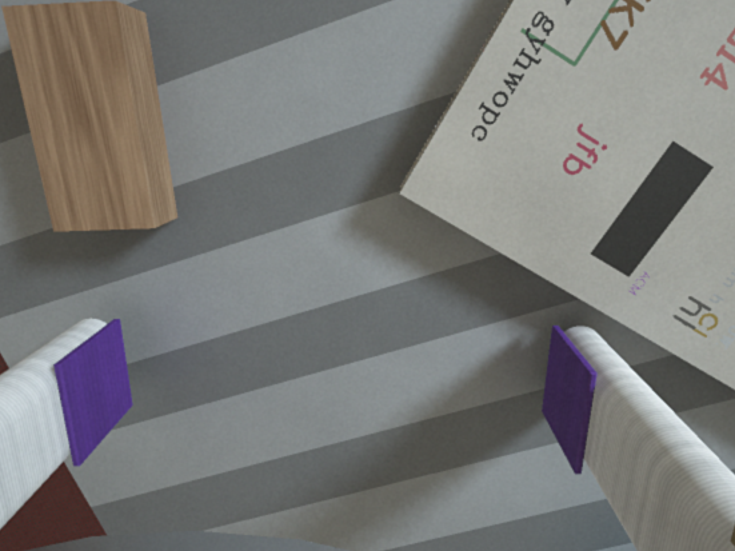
**Question:** depth of the point at (420, 428) relative to the point at (298, 51), how much more
A rough figure will do. Reply in plain English.
**Answer:** 1 in farther.

**Question:** what's the real distance the block at (94, 114) to the point at (420, 428)
A rough figure will do. Reply in plain English.
**Answer:** Close to 4 in.

**Question:** How far back from the lens is the block at (94, 114)? A rough figure will do. Reply in plain English.
**Answer:** Close to 4 in.

**Question:** What's the camera depth reading for the point at (106, 263)? A rough figure will do. Reply in plain English.
**Answer:** 4 in, roughly.

**Question:** Range to the point at (428, 476)? A rough figure will do. Reply in plain English.
**Answer:** 5 in from the camera.

**Question:** I'd like the distance from the camera to the point at (334, 263). A rough figure will do. Reply in plain English.
**Answer:** Approximately 4 in.

**Question:** I want to know how far the point at (334, 302) is from the camera. A rough figure will do. Reply in plain English.
**Answer:** The camera is 4 in from the point at (334, 302).

**Question:** Tell me how far into the scene the point at (155, 460) sits, measured from the camera. A rough figure will do. Reply in plain English.
**Answer:** Close to 5 in.

